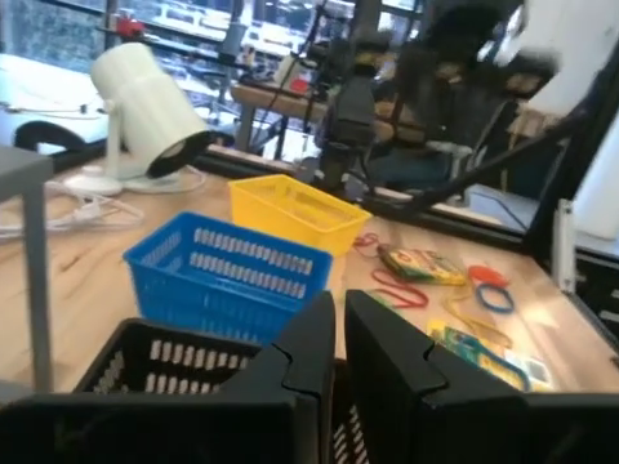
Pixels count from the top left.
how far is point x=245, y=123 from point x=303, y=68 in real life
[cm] 39.2
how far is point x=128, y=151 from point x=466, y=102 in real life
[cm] 44.5
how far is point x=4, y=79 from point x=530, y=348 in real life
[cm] 483.1
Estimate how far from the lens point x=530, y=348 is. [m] 0.437
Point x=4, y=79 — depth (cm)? 382.8
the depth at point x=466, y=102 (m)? 0.378
